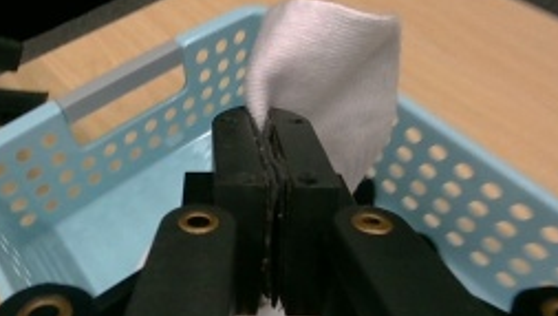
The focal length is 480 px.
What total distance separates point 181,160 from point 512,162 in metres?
0.225

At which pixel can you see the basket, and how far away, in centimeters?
[78,173], 27.3 centimeters

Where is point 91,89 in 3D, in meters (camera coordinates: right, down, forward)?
(-0.103, -0.037, 0.250)

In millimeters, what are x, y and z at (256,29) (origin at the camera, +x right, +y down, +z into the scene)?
(-15, -85, 313)

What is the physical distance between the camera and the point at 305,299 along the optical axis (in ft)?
0.272

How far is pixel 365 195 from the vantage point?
299 mm

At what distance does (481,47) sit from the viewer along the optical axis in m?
0.424

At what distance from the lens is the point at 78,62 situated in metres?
0.381

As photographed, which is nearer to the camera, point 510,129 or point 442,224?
point 442,224

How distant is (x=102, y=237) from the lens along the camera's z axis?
0.285 m

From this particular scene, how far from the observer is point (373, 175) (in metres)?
0.304

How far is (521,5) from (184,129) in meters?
0.344

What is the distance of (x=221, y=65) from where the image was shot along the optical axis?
0.310m

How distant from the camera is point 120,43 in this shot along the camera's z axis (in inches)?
15.76

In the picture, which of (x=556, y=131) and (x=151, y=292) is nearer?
(x=151, y=292)

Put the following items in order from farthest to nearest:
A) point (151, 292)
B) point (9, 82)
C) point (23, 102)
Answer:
point (9, 82) → point (23, 102) → point (151, 292)

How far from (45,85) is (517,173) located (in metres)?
0.328

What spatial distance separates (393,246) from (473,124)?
32.8 centimetres
